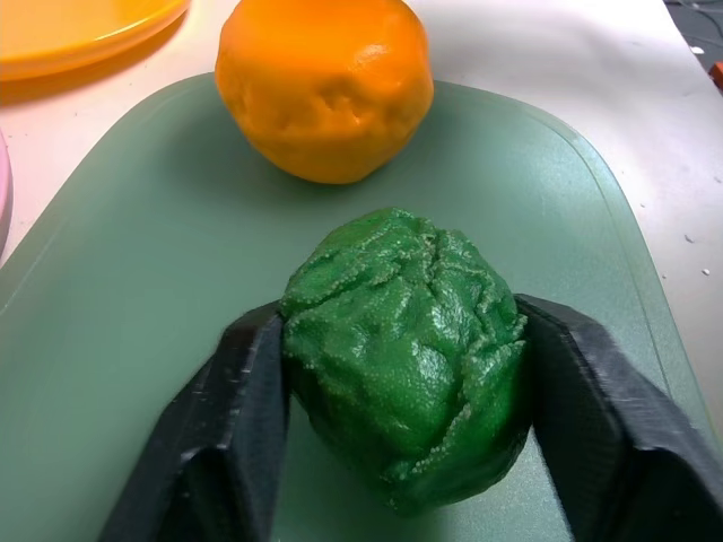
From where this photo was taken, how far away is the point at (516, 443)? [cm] ~7.9 cm.
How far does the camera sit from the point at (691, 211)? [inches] ~7.1 in.
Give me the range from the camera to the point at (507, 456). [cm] ~7.8 cm.
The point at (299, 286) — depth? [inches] ~3.5 in.
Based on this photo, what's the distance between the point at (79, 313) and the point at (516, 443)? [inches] ~5.0 in.
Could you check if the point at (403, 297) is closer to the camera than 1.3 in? No.
